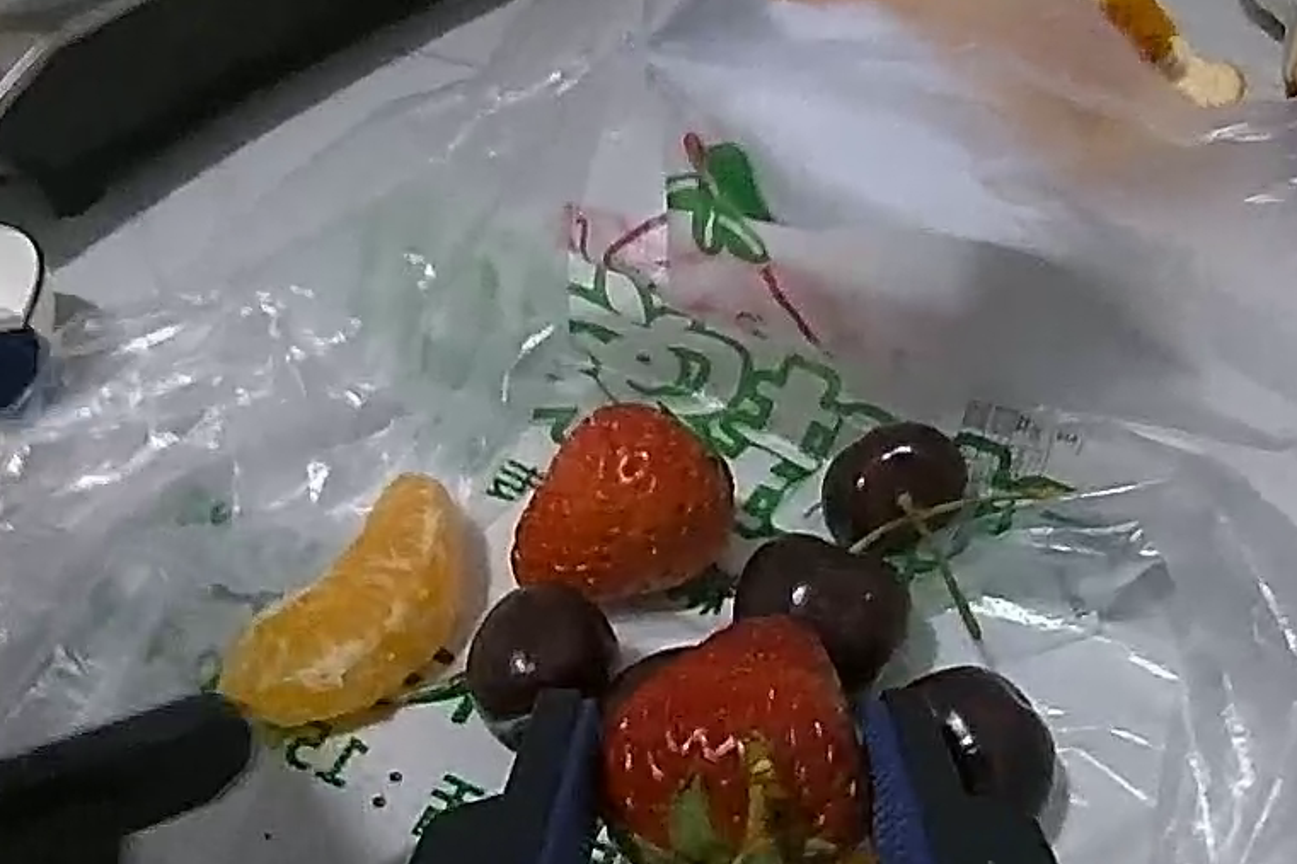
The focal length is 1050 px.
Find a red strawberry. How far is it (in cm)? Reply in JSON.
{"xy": [634, 506], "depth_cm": 17.7}
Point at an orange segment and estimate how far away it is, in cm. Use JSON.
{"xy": [379, 616], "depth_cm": 17.4}
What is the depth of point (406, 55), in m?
0.43
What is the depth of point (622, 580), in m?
0.18
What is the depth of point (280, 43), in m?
0.40
